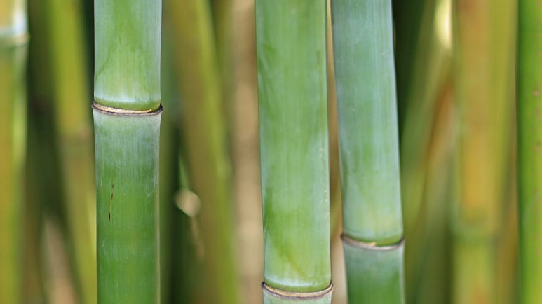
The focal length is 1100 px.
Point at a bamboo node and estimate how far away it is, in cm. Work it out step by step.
Pixel: (299, 293)
Endpoints: (263, 289), (331, 293)
Size in pixels = √((331 − 263)² + (293 − 289)²) = 68 px
Physical size ≈ 4.0 cm
Depth = focal length × physical size ÷ size in pixels = 1100 × 4.0 ÷ 68 = 64.7 cm
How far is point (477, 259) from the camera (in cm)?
77.3
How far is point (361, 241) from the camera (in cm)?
67.3
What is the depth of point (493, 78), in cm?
73.9
